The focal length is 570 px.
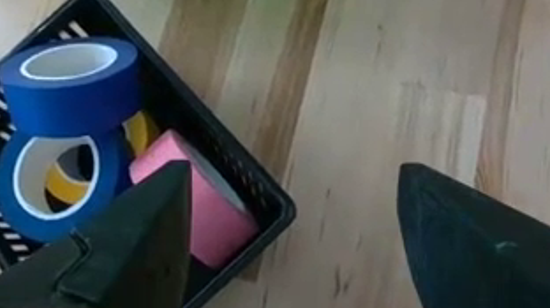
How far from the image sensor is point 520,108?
0.922 ft

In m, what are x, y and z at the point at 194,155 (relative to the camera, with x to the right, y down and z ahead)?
(-0.037, 0.000, 0.262)

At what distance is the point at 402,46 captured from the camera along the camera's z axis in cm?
29.8

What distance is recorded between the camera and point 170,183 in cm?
9.4

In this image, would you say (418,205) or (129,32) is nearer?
(418,205)

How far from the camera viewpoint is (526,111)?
0.919 feet

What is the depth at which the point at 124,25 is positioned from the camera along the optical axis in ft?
0.88

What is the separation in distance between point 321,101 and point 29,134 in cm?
14.4

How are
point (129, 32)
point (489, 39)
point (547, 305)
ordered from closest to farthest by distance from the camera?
point (547, 305)
point (129, 32)
point (489, 39)

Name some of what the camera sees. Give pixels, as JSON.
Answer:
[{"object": "black mesh basket", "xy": [245, 206]}]

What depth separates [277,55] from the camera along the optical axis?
30.9cm

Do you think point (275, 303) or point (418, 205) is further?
point (275, 303)

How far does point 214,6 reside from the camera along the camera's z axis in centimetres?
32.3

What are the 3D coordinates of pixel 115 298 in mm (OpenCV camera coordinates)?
(-18, 16, 64)

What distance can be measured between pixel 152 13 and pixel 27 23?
0.275 ft

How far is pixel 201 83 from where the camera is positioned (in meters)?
0.31

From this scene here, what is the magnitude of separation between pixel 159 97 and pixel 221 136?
0.05m

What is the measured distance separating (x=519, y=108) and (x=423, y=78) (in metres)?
0.05
